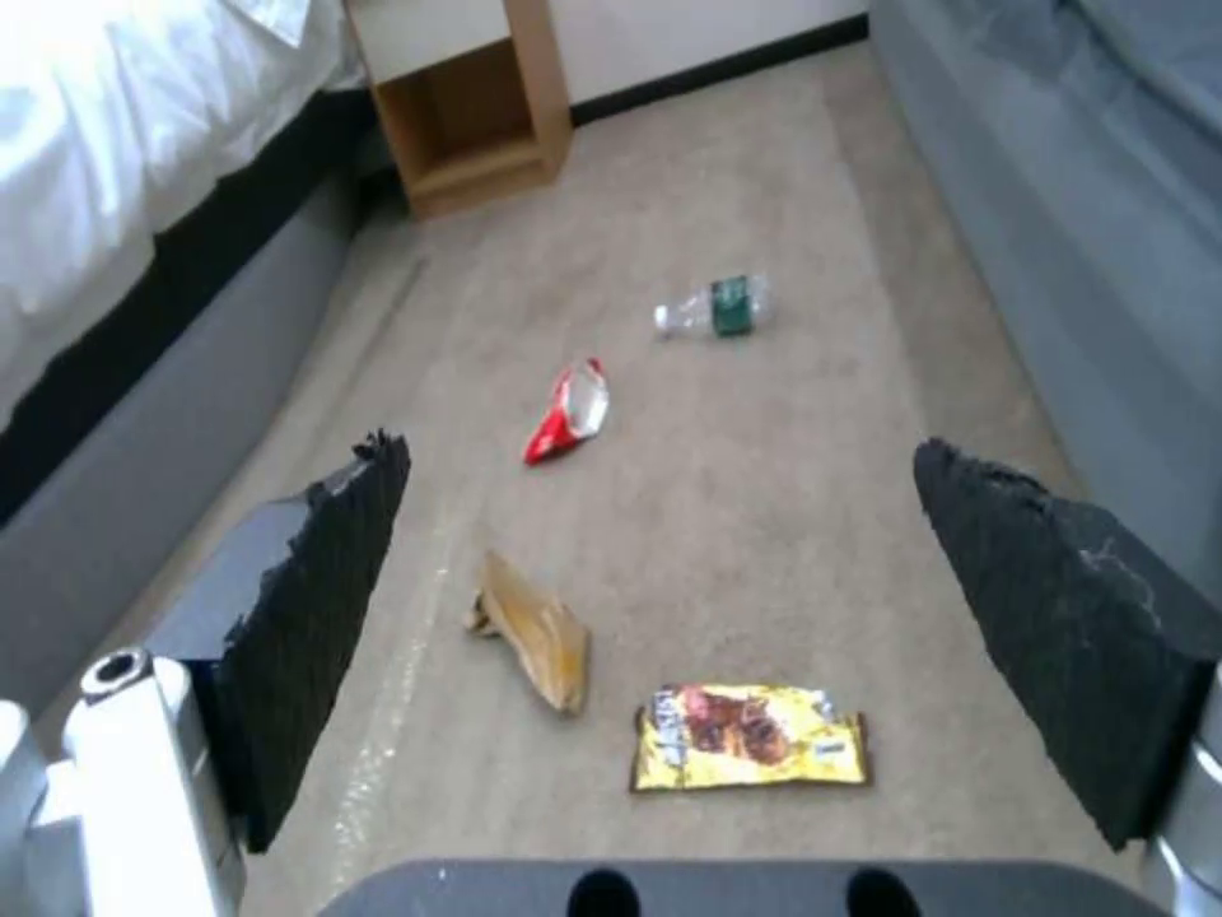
The width across the red-and-white wrapper @ (574, 415) works out to 0.073 metres.
Lengthwise, the gold snack packet @ (707, 734) comes in at around 0.194 metres.
The gold snack packet @ (707, 734) is at a depth of 0.555 metres.
